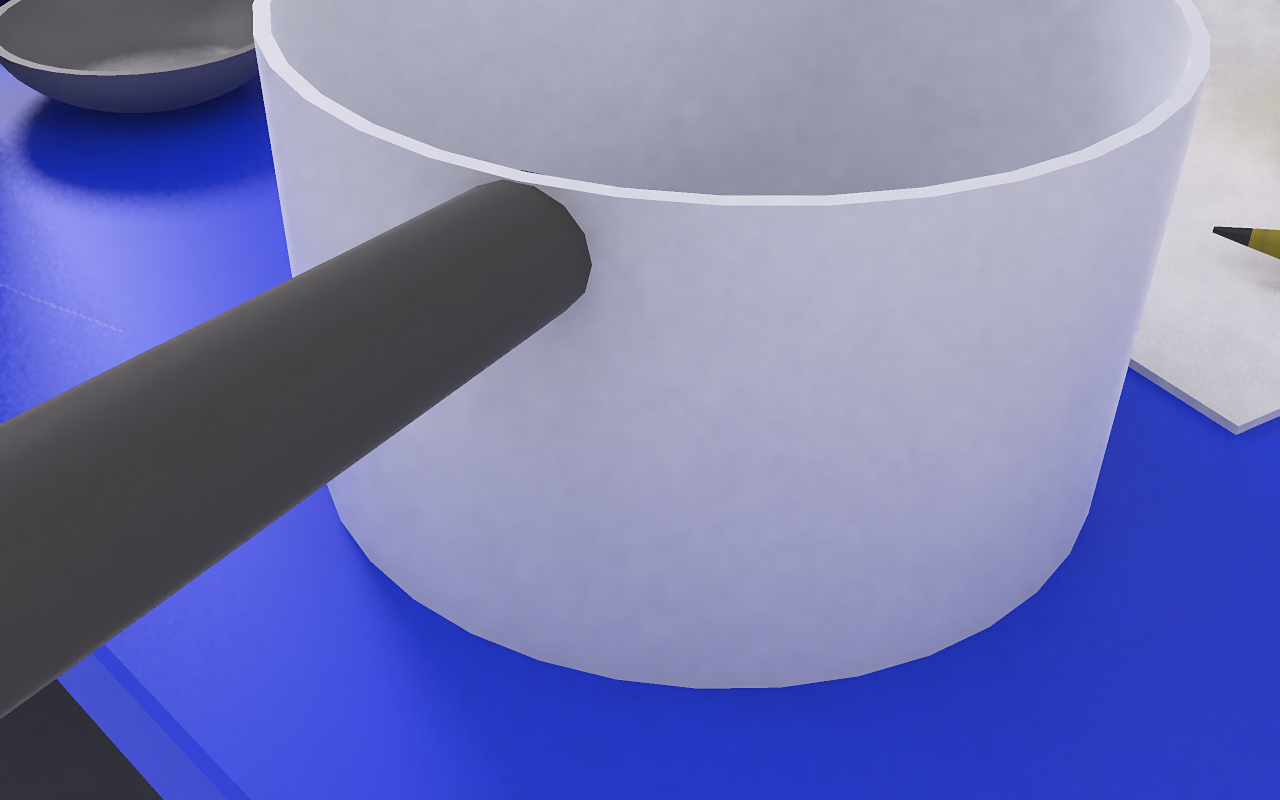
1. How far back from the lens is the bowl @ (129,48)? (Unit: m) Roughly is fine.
Approx. 0.49 m.
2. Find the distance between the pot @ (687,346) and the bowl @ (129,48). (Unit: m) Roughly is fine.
Approx. 0.33 m.
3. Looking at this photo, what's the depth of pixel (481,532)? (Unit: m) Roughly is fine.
Approx. 0.26 m.
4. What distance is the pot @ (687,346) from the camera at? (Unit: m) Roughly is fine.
Approx. 0.22 m.
